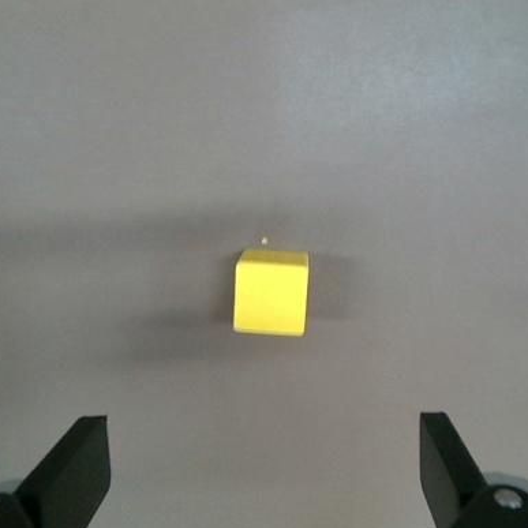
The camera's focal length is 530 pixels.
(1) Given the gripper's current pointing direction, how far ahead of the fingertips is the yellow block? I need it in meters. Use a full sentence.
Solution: Ignoring sideways offset, the yellow block is ahead of the fingertips along the gripper's pointing direction by 0.188 meters.
